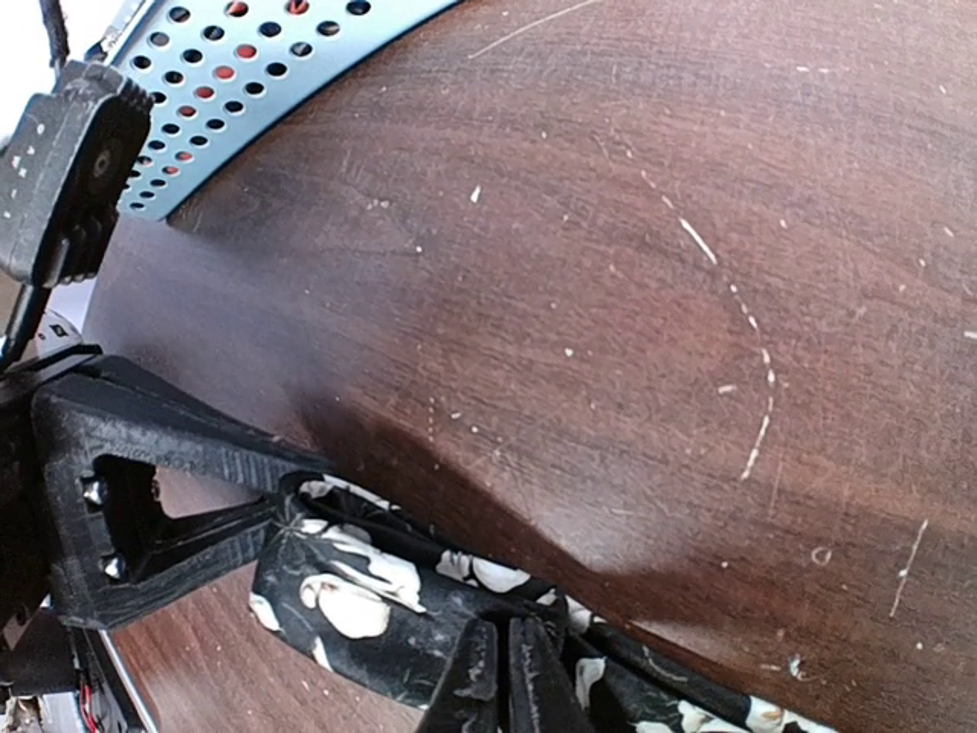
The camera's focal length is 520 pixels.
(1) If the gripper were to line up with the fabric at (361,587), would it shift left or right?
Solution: left
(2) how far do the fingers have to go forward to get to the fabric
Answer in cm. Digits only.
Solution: 0.9
